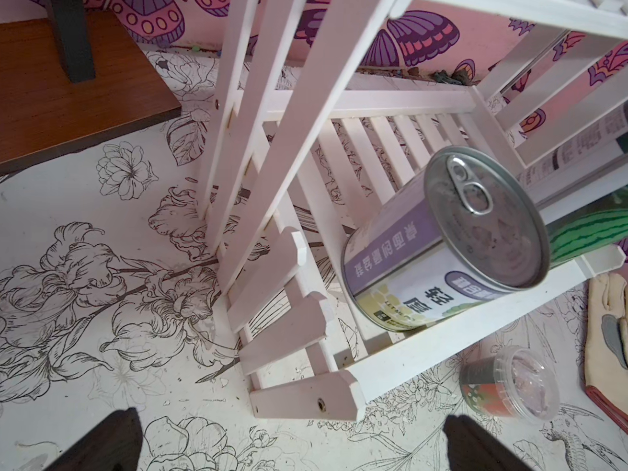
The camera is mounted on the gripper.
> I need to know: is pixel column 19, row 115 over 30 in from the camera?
no
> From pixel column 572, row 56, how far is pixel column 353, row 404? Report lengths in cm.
33.1 cm
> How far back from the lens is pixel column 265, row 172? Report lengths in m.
0.177 m
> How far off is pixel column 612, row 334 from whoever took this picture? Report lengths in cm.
51.4 cm
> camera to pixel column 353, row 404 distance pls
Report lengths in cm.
14.2 cm
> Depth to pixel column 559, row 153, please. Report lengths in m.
0.239 m
